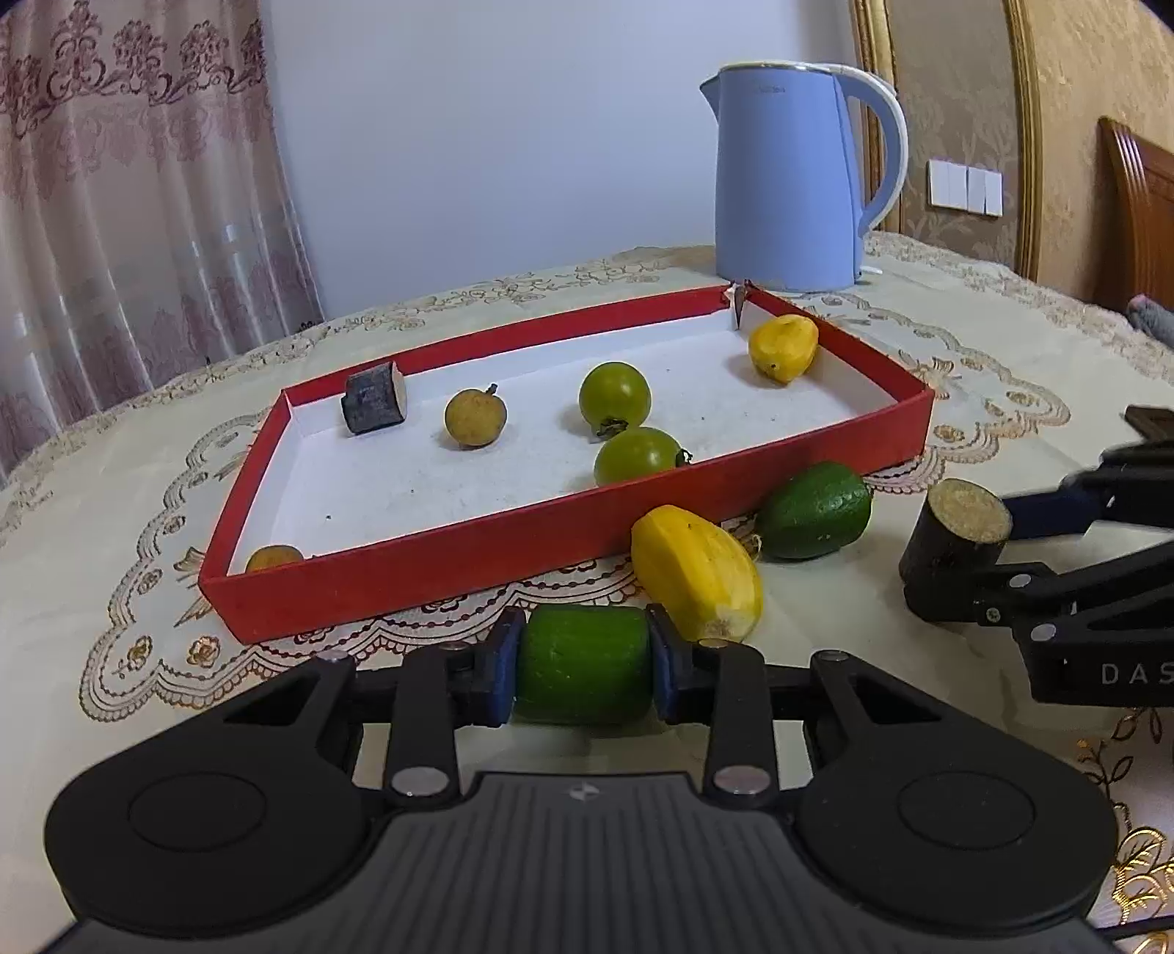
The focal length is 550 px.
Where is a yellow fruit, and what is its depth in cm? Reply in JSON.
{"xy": [784, 347], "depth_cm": 28.7}
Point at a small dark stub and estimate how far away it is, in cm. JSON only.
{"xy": [375, 401], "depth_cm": 29.3}
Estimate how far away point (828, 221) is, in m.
0.444
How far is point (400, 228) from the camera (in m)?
1.098
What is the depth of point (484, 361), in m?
0.338
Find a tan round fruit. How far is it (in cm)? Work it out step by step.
Position in the image: (475, 419)
Edges: (445, 428), (506, 407)
Apparent size = √((506 − 445)² + (428 − 407)²) = 65 px
True size ≈ 3.2 cm
Depth = focal length × true size ÷ apparent size = 550 × 3.2 ÷ 65 = 27.1 cm
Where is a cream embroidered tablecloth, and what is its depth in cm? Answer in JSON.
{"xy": [991, 368], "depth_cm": 31.2}
